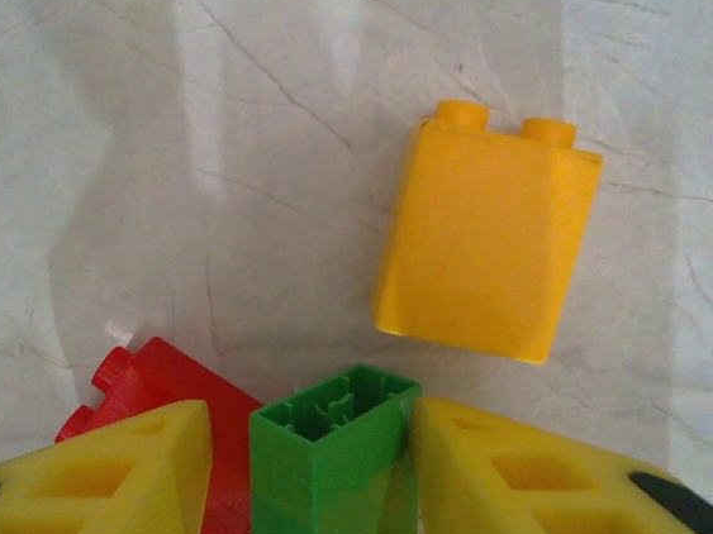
Operator question: is the red brick at (156, 387) to the gripper's left in this view? Format: JSON
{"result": true}
Align with the yellow brick at (488, 242): left or right? Format: JSON
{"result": "right"}
From the tips of the fingers, how far forward along the approach axis is the yellow brick at (488, 242)? (Unit: inches) Format: JSON
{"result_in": 0.4}
How far forward, along the gripper's axis, is the red brick at (156, 387) from the tips of the jaws? (Unit: inches) Format: JSON
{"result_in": 0.3}
Teleop check: in the wrist view, should I jog up or down to line up with the yellow brick at (488, 242), and how far? (Unit: inches) Format: JSON Use signs: + is down.
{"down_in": -1.3}
Distance, please: fingertips to the green brick at (332, 449). (Unit: inches) Format: JSON
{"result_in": 0.5}
